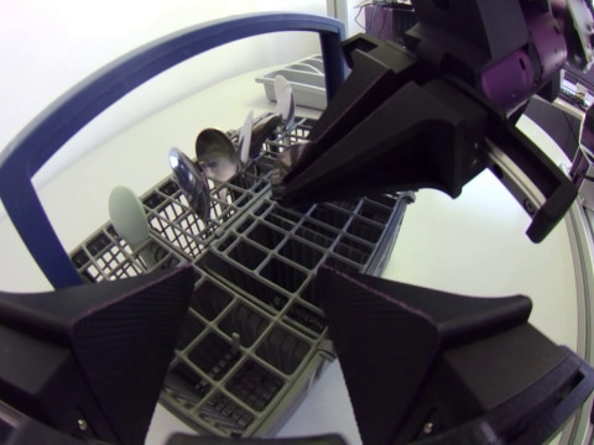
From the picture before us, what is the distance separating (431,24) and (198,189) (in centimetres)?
14.2

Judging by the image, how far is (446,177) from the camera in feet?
0.358

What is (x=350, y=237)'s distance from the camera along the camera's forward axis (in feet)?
0.484

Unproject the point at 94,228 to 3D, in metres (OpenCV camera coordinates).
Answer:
(-0.274, 0.013, 0.311)

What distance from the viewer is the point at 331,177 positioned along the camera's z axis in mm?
114

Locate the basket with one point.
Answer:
(243, 284)

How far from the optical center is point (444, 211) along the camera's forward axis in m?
0.314

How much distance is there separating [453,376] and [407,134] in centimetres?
8.3

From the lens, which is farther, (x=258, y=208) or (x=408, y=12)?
(x=408, y=12)

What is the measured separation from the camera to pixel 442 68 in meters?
0.096

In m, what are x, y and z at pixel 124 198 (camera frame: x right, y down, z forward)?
(-0.087, -0.011, 0.123)

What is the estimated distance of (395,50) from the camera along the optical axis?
4.62 inches

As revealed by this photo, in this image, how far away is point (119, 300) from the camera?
1.97 inches

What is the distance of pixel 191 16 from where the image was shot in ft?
1.864

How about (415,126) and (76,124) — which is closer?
(76,124)

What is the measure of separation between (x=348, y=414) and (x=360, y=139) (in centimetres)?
18.7

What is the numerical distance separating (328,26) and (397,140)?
0.339 ft

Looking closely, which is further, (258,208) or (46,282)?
(46,282)
